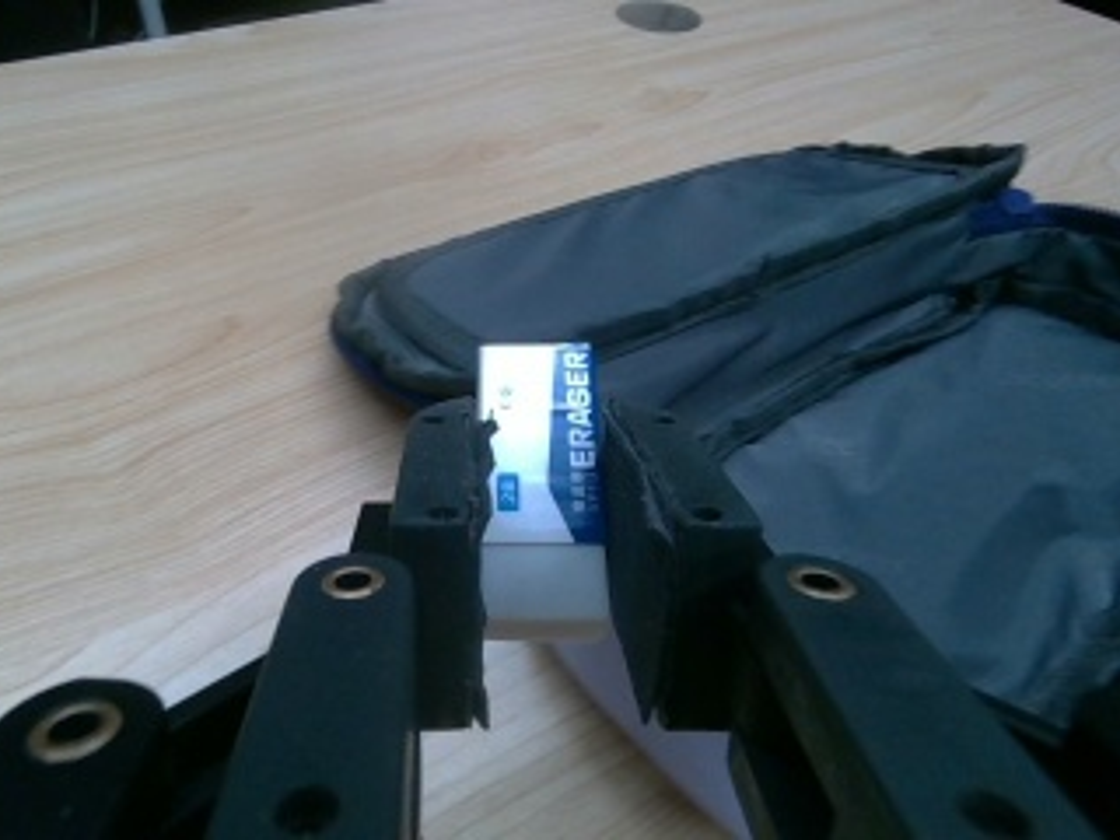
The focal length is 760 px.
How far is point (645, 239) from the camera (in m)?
0.230
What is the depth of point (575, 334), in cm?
18.3
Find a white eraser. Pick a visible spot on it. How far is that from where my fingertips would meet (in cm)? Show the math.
Where the fingertips would meet: at (530, 471), depth: about 11.4 cm
White eraser: at (544, 596), depth: about 9.0 cm
Ahead = object depth - fingertip depth = 9.0 - 11.4 = -2.4 cm
Right of the fingertips: about 0.0 cm
Down from the fingertips: about 1.3 cm
Total distance = sqrt(ahead^2 + right^2 + down^2) = sqrt((-2.4)^2 + 0.0^2 + 1.3^2) = 2.7 cm
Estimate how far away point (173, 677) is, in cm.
16.7
